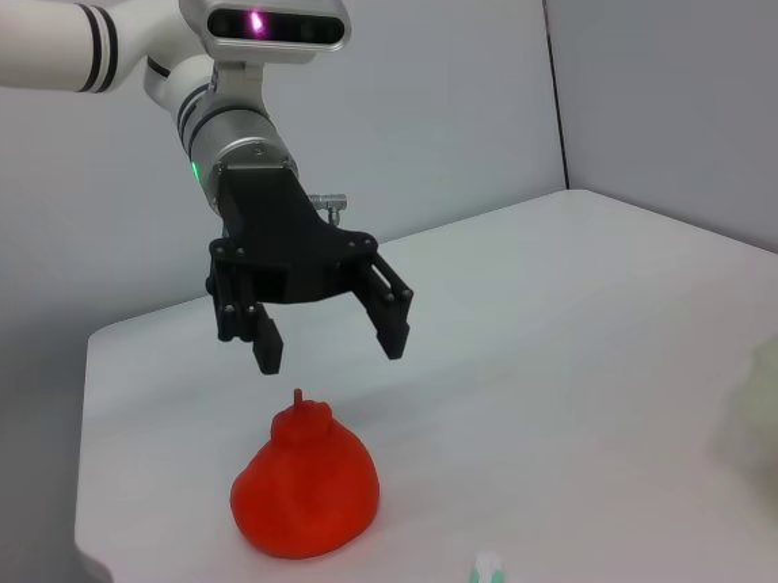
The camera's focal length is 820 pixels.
1. Planning a pinch grasp on the orange: how wide is it? Reply in plain English.
Width-wise, the orange comes in at 74 millimeters.
2. Need depth of the orange from the camera. Reply in plain English.
Measured from the camera, the orange is 445 millimeters away.
